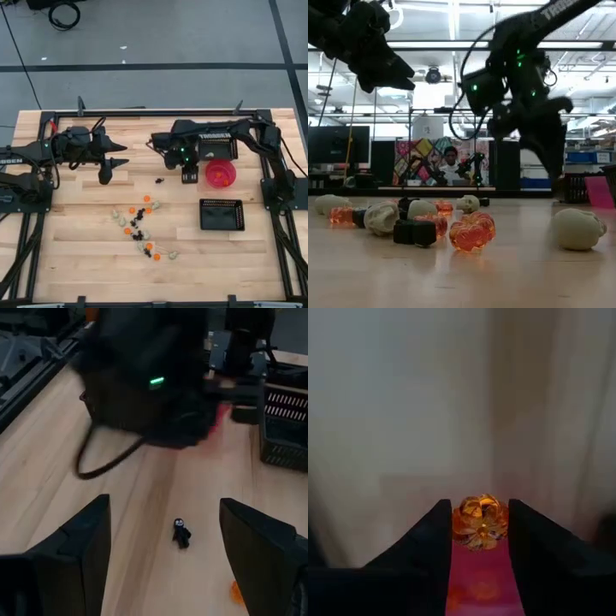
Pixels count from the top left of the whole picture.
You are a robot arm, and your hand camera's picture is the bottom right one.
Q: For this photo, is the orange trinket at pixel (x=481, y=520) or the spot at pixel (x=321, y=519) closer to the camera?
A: The orange trinket at pixel (x=481, y=520) is closer.
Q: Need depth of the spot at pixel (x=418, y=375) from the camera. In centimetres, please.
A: The camera is 12.8 cm from the spot at pixel (x=418, y=375).
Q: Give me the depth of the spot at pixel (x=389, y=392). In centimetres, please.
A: Somewhere near 13.4 cm.
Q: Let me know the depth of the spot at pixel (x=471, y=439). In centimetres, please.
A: Somewhere near 14.4 cm.
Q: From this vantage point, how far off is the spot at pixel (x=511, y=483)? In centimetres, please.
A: 15.8 cm or so.
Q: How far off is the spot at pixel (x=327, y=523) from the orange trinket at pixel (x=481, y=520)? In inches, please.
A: Estimated: 5.4 in.
